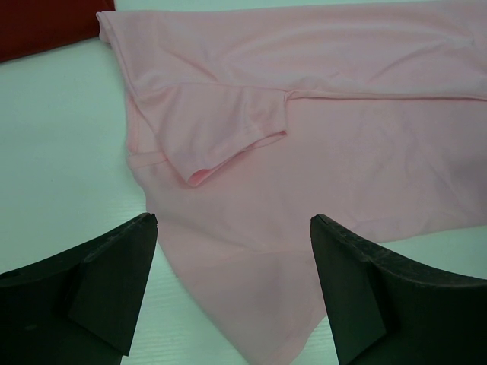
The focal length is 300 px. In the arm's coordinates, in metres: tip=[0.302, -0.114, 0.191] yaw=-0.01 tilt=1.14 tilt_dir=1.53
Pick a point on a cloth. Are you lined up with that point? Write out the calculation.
Cloth: at (359, 99)
Spot straight below the gripper: (229, 242)
Error right in the image ≈ 0.159 m
Error up in the image ≈ 0.174 m
Image right, in the arm's axes = (cos(yaw), sin(yaw)) = (cos(-0.01), sin(-0.01)) = (1.000, -0.010)
Image up, in the arm's axes = (-sin(yaw), cos(yaw)) = (0.010, 1.000)
Move = error right × image right + error up × image up = 0.159 × (1.000, -0.010) + 0.174 × (0.010, 1.000) = (0.161, 0.172) m
New position = tip + move = (0.302, -0.114) + (0.161, 0.172) = (0.463, 0.058) m
Length of the move = √(0.161² + 0.172²) = 0.236 m
Lined up (within 0.02 m)? 0.236 ≥ 0.02, so no
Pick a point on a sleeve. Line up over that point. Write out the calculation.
Sleeve: at (211, 77)
Spot straight below the gripper: (229, 242)
Error right in the image ≈ -0.023 m
Error up in the image ≈ 0.195 m
Image right, in the arm's axes = (cos(yaw), sin(yaw)) = (cos(-0.01), sin(-0.01)) = (1.000, -0.010)
Image up, in the arm's axes = (-sin(yaw), cos(yaw)) = (0.010, 1.000)
Move = error right × image right + error up × image up = -0.023 × (1.000, -0.010) + 0.195 × (0.010, 1.000) = (-0.021, 0.195) m
New position = tip + move = (0.302, -0.114) + (-0.021, 0.195) = (0.281, 0.081) m
Length of the move = √((-0.021)² + 0.195²) = 0.196 m
Lined up already (within 0.02 m)? 0.196 ≥ 0.02, so no
